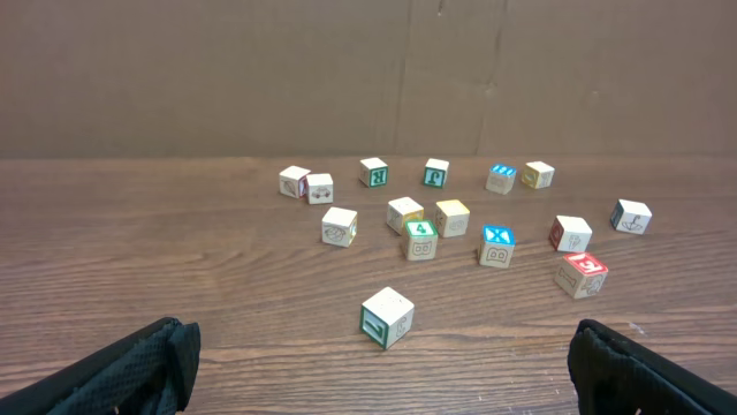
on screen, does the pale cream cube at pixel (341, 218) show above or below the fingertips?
Above.
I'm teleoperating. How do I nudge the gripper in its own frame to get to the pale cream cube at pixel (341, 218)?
Left: 1.2in / down: 4.5in / forward: 11.1in.
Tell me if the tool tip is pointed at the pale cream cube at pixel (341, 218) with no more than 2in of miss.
No.
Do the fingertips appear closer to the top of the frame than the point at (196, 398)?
Yes.
